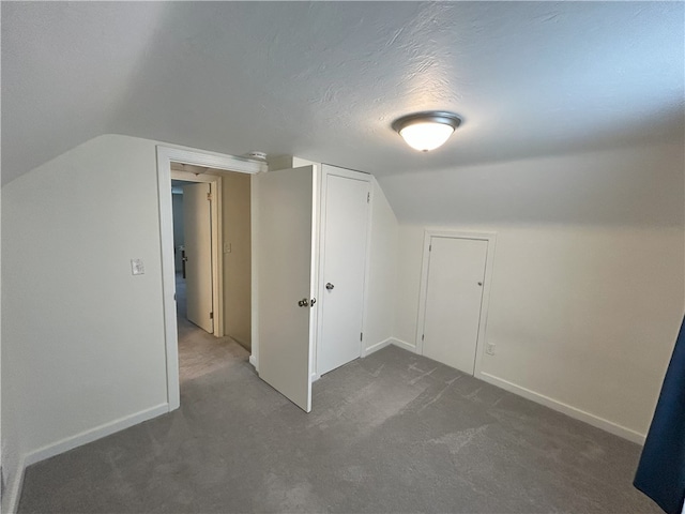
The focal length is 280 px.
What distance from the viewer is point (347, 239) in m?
2.87

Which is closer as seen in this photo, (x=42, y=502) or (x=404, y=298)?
(x=42, y=502)

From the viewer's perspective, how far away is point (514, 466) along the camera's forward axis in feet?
5.98

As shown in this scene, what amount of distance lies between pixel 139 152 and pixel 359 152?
1.54 meters

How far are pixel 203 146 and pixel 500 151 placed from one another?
7.06 ft

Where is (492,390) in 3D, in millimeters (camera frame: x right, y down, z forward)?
(1429, 1266, 2682)

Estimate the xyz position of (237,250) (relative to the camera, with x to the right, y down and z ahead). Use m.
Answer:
(-1.27, -0.08, 3.40)

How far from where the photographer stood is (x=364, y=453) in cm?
188

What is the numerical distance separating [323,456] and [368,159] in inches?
87.2

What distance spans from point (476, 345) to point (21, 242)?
3.56 metres

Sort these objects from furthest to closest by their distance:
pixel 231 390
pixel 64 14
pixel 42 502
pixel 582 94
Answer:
1. pixel 231 390
2. pixel 42 502
3. pixel 582 94
4. pixel 64 14

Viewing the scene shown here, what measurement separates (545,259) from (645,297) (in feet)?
2.12

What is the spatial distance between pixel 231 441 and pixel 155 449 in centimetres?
48

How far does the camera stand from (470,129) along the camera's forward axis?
1584 mm

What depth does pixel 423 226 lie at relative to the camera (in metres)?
3.22

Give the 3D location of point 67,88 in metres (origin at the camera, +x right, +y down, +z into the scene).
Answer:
(-0.89, -0.55, 0.91)

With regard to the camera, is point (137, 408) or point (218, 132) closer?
point (218, 132)

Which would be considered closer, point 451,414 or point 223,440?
point 223,440

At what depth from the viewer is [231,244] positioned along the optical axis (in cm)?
345

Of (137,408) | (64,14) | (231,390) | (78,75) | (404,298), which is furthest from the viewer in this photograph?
(404,298)

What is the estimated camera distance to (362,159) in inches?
93.8

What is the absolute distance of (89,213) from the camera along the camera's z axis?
1.79 meters

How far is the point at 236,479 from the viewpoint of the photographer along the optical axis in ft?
5.45
